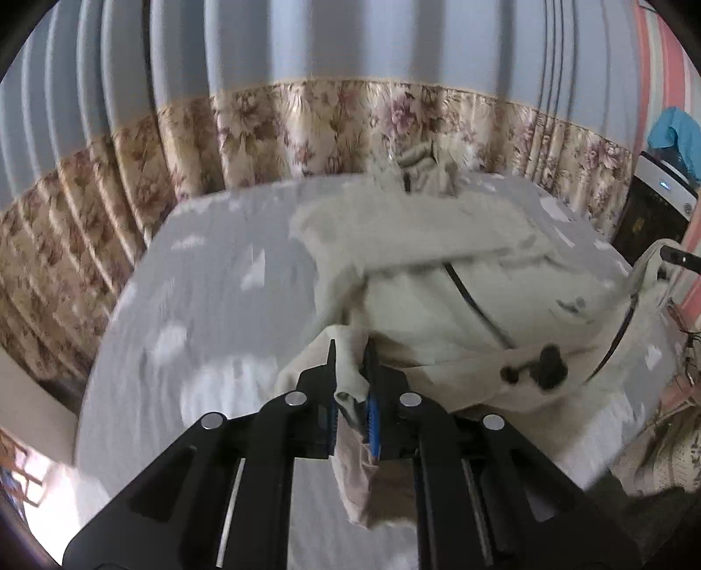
**For the spot at (455,77) and the spot at (491,317), whose distance to the camera is larger?**
spot at (455,77)

**Point to a large cream garment.**
(438,246)

**please estimate depth for the grey cloud-print sheet seen at (197,285)
I need it in inches. No need to be exact. Just the number.**
13

**Depth reading at the spot at (336,269) in inches? No need to be exact. Just the number.**
13

